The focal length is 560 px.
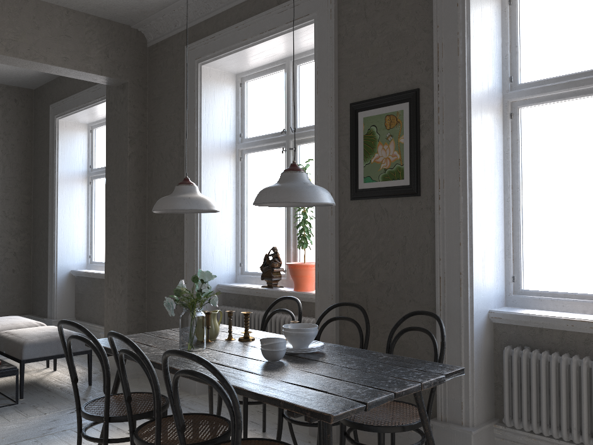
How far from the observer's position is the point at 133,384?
503cm

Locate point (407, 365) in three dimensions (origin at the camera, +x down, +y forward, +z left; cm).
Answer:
(65, 251, -50)

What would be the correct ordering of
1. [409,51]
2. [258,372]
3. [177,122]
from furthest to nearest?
1. [177,122]
2. [409,51]
3. [258,372]

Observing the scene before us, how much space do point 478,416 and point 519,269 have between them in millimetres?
845

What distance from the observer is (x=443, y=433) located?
297cm

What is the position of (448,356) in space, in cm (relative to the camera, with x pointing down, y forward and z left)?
(72, 298, -82)

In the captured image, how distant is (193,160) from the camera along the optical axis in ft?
15.7

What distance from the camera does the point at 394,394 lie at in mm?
2086

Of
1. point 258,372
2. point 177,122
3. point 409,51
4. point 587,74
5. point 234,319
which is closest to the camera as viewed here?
point 258,372

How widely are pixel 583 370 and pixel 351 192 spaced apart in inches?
64.2

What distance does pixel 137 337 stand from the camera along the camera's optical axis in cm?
329

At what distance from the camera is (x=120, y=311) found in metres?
5.33

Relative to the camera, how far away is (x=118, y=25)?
5.24 meters

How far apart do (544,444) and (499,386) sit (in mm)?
355

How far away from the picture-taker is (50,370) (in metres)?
5.62

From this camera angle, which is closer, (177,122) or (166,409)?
(166,409)

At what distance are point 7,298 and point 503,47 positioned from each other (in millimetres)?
6770

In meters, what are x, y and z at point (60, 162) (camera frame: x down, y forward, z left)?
(-0.74, 7.01, 2.91)

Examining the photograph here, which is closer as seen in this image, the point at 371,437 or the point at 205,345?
the point at 205,345

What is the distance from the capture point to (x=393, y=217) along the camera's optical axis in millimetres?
3298

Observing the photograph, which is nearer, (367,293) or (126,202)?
(367,293)

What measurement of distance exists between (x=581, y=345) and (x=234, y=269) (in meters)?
2.99

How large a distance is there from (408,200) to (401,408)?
115cm
